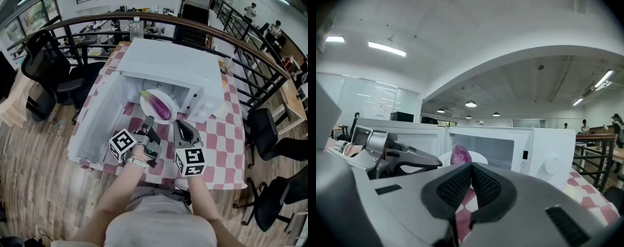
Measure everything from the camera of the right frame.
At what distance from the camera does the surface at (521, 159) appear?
~17 cm

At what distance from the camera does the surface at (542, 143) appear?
~13 cm

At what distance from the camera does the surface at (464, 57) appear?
~159 cm

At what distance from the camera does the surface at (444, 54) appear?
~213 cm

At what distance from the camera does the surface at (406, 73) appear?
~238 cm

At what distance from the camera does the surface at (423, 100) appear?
~314 cm

